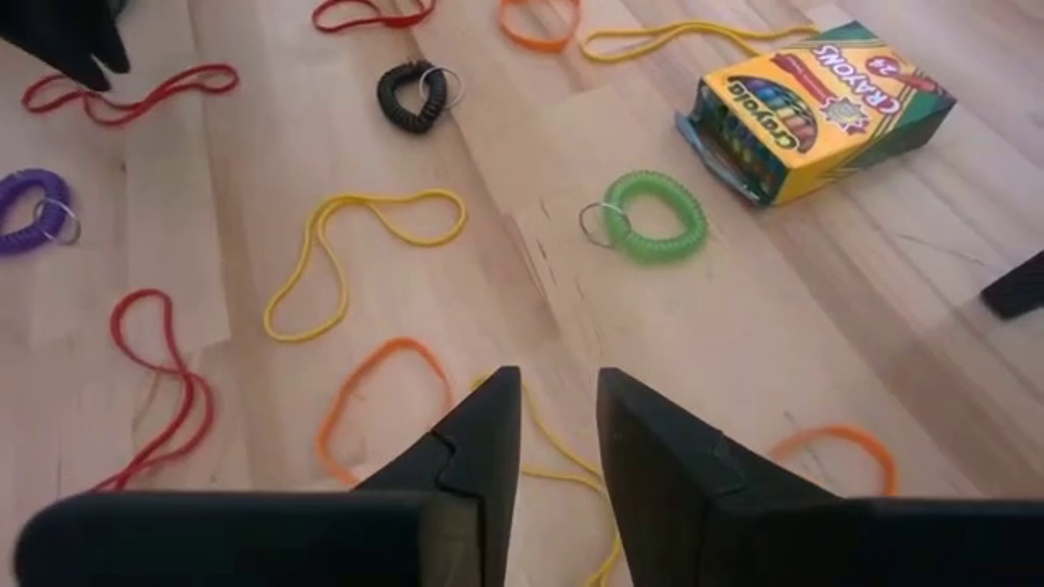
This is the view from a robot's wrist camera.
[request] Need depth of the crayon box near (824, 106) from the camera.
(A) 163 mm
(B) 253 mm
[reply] (B) 253 mm
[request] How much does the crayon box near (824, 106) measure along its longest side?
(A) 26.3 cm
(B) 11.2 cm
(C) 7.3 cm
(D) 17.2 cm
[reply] (B) 11.2 cm
